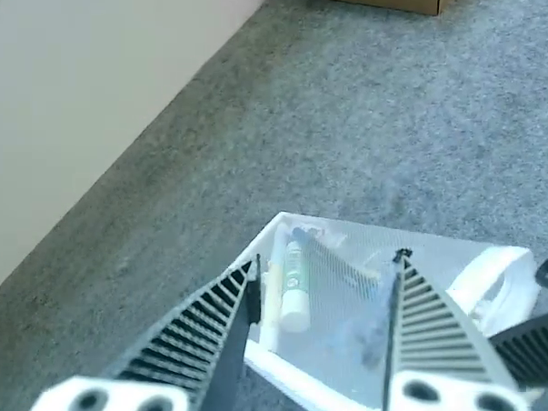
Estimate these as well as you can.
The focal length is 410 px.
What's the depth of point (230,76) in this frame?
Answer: about 543 millimetres
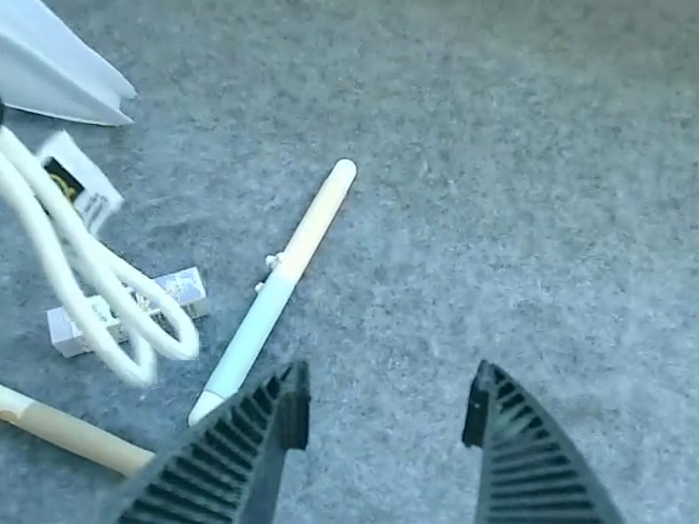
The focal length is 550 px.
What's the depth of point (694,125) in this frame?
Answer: about 314 millimetres
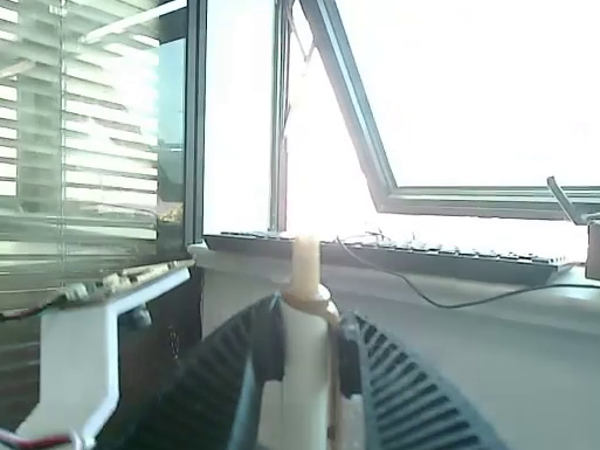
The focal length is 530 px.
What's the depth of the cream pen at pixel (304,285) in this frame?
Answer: about 127 millimetres
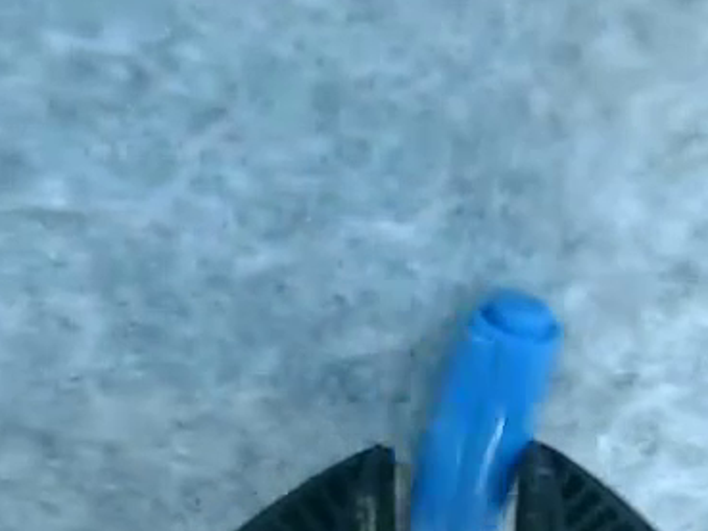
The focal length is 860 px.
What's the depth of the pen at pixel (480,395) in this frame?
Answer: about 112 millimetres
